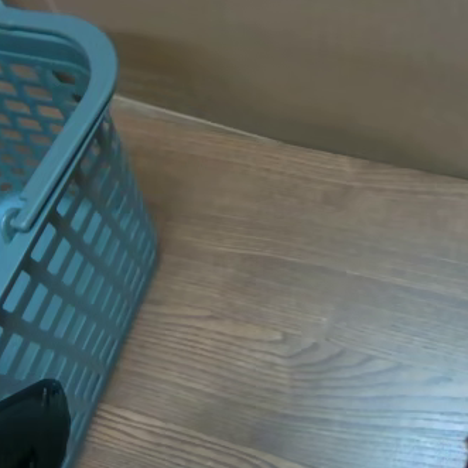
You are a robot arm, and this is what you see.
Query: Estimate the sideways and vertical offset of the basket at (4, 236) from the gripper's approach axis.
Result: 17.5 cm to the left; 4.2 cm down.
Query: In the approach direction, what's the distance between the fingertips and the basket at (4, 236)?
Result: 17.1 cm.
